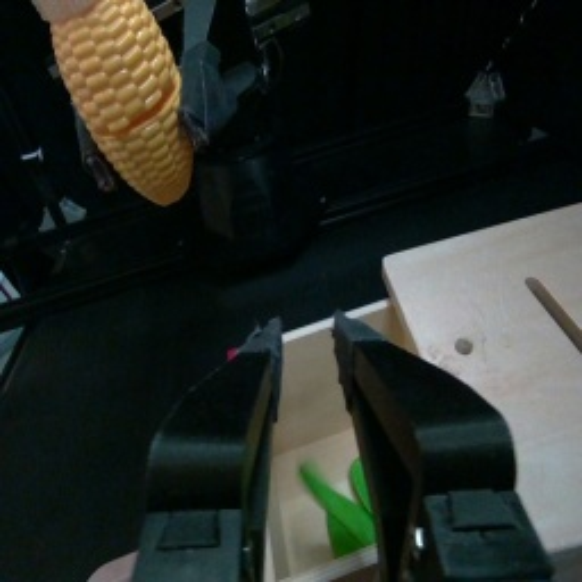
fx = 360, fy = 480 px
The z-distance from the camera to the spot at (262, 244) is 0.483 m.
